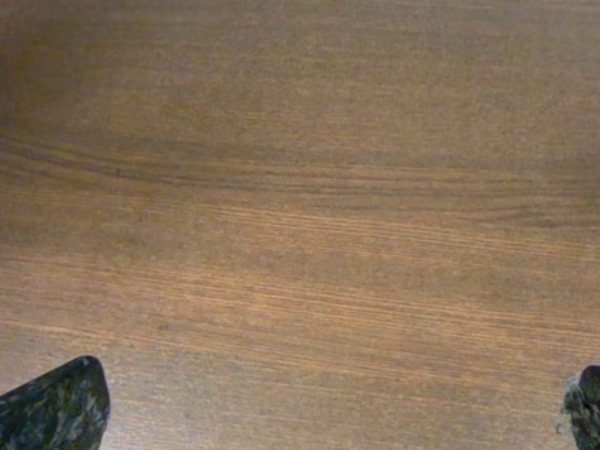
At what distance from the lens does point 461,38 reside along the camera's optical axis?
0.351 meters

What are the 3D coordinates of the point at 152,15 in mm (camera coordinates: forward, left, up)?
(415, 122, 174)

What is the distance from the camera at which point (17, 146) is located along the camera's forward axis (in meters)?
0.395

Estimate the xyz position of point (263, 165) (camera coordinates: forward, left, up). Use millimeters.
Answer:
(348, 25, 42)

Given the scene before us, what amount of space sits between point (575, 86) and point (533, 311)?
0.164 metres

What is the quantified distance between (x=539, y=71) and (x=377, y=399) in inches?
9.88

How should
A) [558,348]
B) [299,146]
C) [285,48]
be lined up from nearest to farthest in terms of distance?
[558,348]
[299,146]
[285,48]

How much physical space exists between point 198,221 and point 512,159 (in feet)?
0.711

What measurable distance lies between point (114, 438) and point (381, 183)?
0.750 feet

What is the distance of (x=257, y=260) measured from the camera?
1.067ft

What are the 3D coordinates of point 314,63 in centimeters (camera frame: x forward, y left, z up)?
(36.8, -1.1, 12.2)

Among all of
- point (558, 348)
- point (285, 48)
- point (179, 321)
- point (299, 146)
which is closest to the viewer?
point (558, 348)

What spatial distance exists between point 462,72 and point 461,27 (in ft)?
0.134

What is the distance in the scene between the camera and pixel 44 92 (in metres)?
0.408

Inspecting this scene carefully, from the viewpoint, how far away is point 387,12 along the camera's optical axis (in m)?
0.371

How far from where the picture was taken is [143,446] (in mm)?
301

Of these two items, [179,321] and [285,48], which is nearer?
[179,321]

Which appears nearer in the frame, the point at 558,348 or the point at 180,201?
the point at 558,348

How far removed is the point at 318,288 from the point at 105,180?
0.179 metres

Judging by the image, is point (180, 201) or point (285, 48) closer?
point (180, 201)

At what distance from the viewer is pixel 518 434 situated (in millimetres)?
261

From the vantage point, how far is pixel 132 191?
0.362 meters

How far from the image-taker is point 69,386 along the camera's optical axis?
8.6cm
